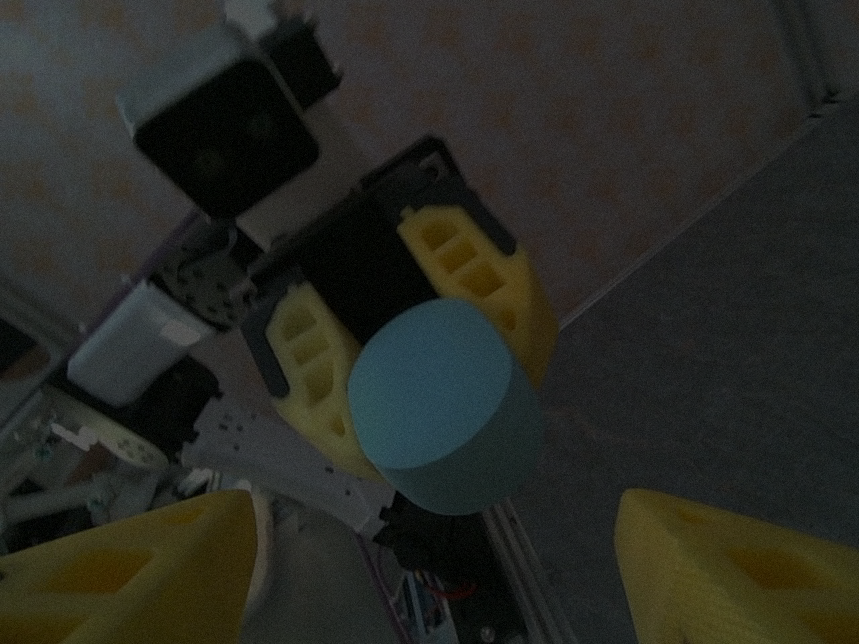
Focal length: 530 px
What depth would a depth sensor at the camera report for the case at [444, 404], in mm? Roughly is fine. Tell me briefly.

112 mm.

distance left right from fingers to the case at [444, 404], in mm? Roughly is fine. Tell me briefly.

2 mm to the right, approximately.

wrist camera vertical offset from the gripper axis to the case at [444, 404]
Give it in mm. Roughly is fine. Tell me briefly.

Just 7 mm up.

